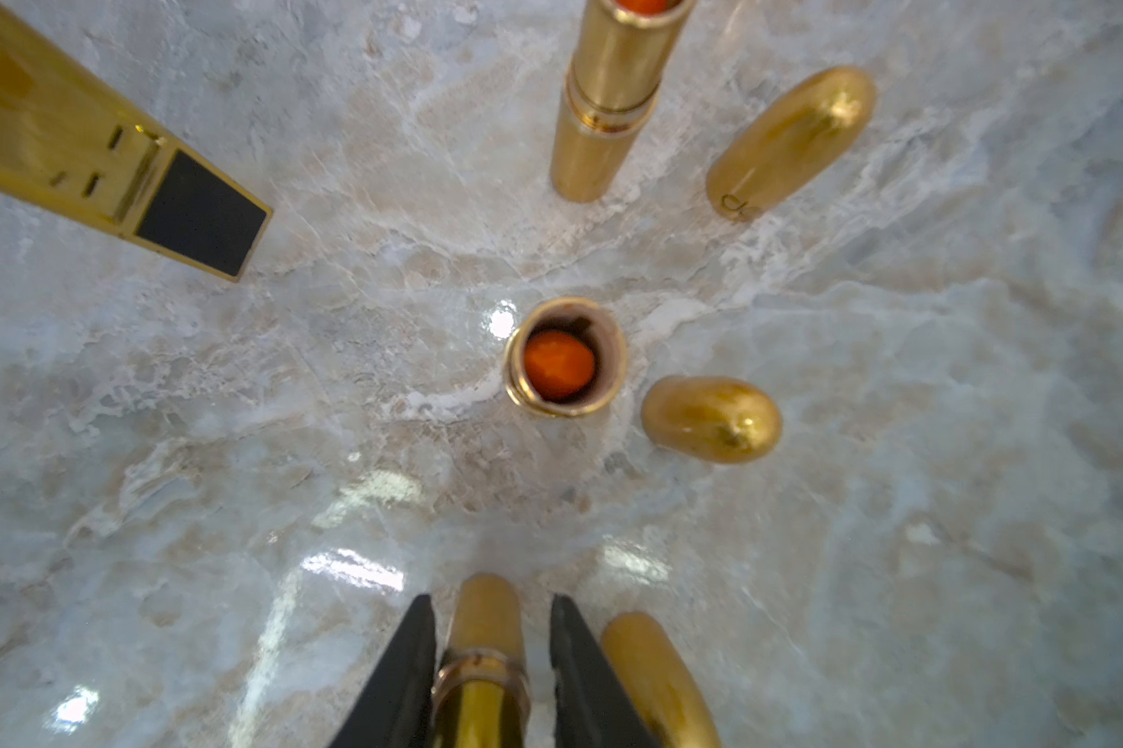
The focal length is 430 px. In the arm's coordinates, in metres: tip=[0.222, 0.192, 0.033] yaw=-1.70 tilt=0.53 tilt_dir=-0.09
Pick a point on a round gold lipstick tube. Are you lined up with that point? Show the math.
Round gold lipstick tube: at (482, 665)
Going straight down, the gripper lands at: (501, 617)
Gap right in the image ≈ -0.002 m
Gap up in the image ≈ 0.002 m
Image right, in the arm's axes = (cos(yaw), sin(yaw)) = (cos(-1.70), sin(-1.70)) = (-0.129, -0.992)
Image up, in the arm's axes = (-sin(yaw), cos(yaw)) = (0.992, -0.129)
Move = gap right × image right + gap up × image up = -0.002 × (-0.129, -0.992) + 0.002 × (0.992, -0.129) = (0.002, 0.002) m
Target = tip + move = (0.222, 0.192) + (0.002, 0.002) = (0.224, 0.194) m
Distance to move = √(0.002² + 0.002²) = 0.003 m
Lined up (within 0.02 m)? 0.003 < 0.02, so yes
